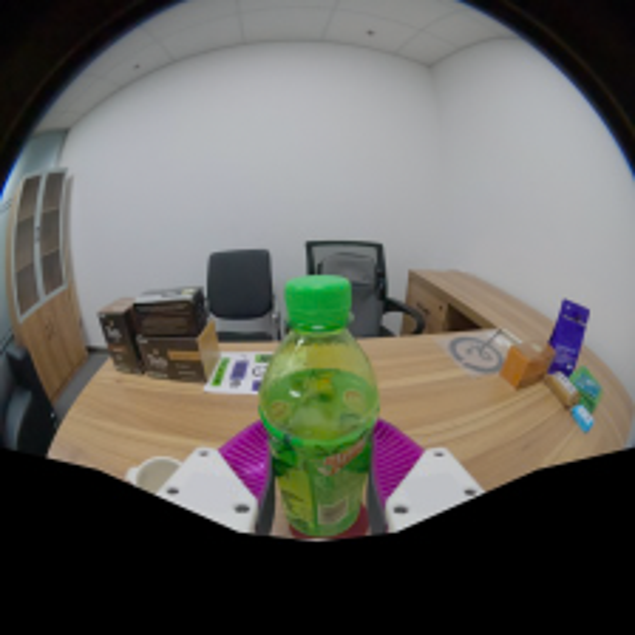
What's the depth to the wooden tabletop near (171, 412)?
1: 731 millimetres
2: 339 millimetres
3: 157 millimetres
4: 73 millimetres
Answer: 2: 339 millimetres
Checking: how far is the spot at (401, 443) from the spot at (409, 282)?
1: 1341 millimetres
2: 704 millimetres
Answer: 1: 1341 millimetres
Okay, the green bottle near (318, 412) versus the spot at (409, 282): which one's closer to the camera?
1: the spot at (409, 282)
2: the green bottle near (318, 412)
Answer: 2: the green bottle near (318, 412)
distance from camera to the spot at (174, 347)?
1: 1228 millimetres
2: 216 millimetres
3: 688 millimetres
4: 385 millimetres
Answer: 4: 385 millimetres
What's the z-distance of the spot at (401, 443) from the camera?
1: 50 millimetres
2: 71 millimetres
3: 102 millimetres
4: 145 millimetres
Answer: 3: 102 millimetres
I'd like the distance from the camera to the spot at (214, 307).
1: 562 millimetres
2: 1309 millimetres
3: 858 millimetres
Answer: 2: 1309 millimetres
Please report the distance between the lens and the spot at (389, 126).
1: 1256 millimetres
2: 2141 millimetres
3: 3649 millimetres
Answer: 1: 1256 millimetres
